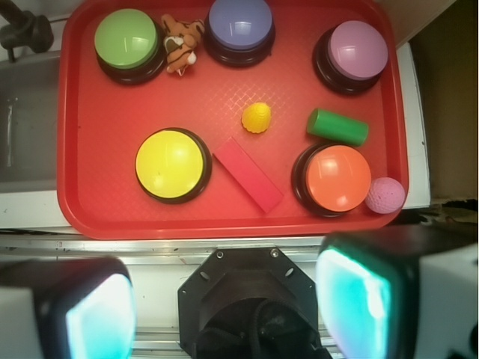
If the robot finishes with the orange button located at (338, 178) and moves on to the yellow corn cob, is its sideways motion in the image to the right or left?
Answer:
left
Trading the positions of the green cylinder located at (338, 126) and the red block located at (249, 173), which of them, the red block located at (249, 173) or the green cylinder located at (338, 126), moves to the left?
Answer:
the green cylinder
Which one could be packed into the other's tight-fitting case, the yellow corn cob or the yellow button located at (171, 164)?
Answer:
the yellow corn cob
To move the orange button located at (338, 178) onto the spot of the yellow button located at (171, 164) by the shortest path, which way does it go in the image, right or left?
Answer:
left
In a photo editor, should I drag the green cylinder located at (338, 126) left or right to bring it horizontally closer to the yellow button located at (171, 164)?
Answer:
left
